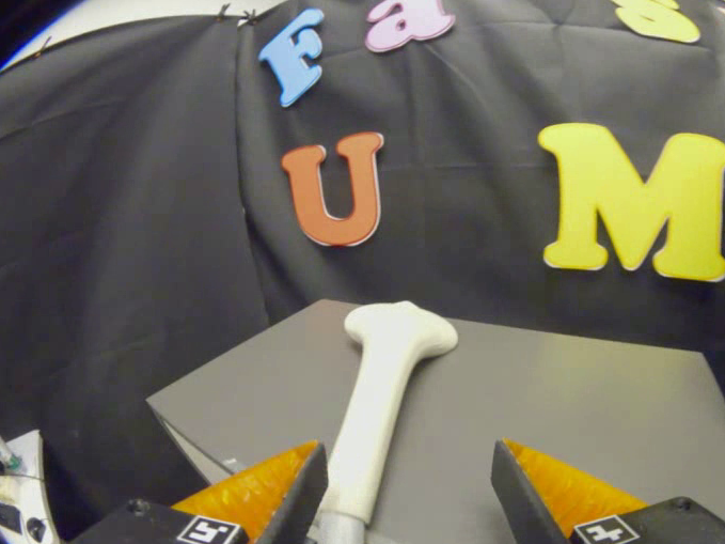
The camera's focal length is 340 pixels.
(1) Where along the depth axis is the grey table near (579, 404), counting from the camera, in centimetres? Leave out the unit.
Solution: 23.5
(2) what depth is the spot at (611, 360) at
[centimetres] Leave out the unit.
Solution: 29.0
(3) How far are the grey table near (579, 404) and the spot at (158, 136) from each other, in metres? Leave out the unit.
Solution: 1.104
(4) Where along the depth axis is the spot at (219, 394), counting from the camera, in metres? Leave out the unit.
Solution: 0.318
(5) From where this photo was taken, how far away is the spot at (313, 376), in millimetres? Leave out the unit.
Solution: 340
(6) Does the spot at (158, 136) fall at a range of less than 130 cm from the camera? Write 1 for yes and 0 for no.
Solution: 1
